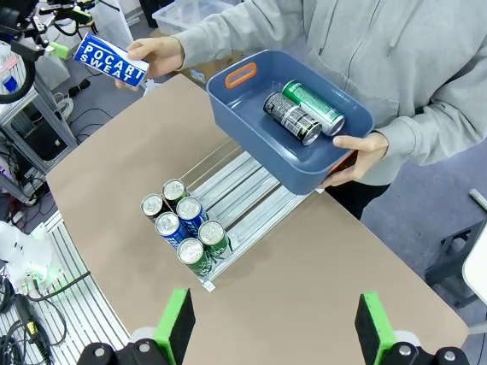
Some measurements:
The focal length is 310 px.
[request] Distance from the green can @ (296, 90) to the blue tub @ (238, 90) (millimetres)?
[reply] 121 millimetres
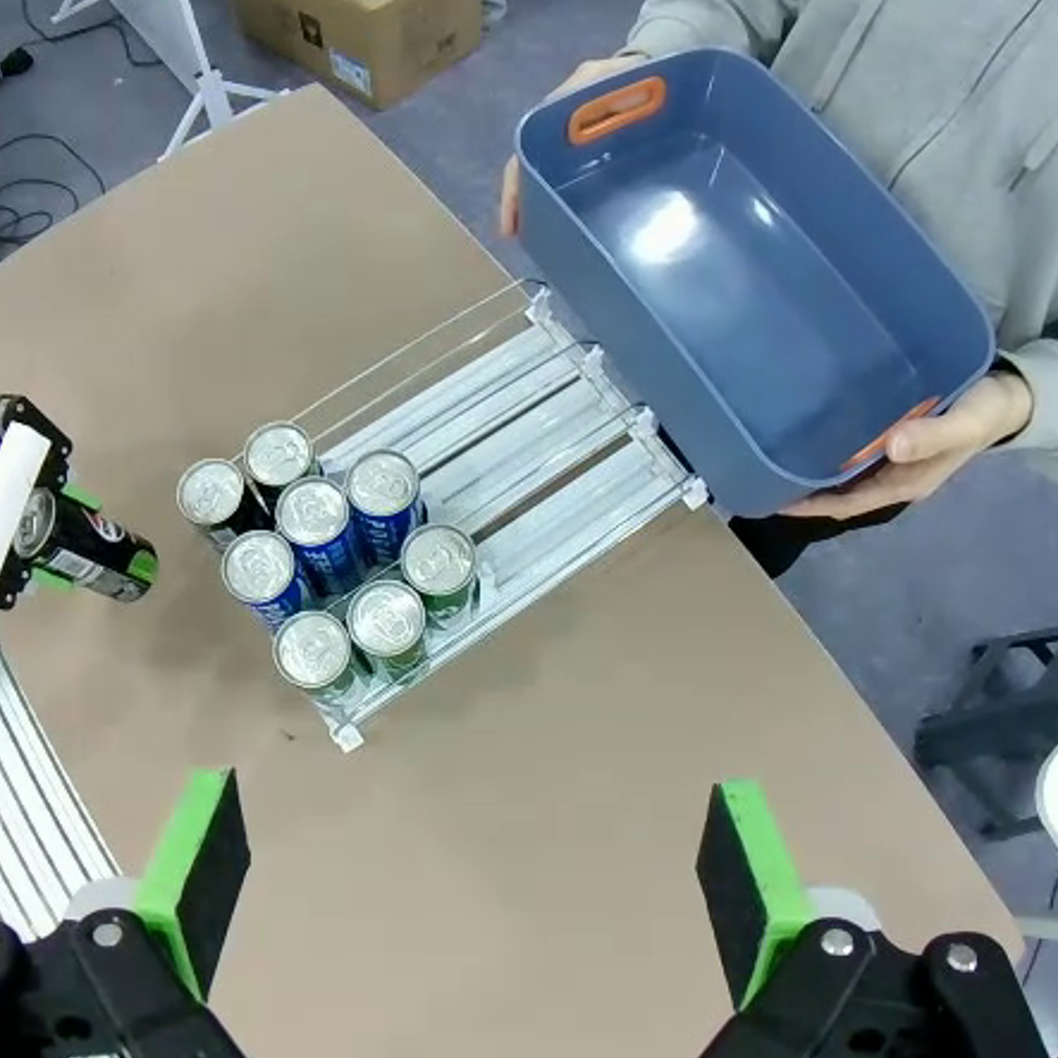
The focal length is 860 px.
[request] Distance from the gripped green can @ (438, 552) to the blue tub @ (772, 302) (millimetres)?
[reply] 290 millimetres
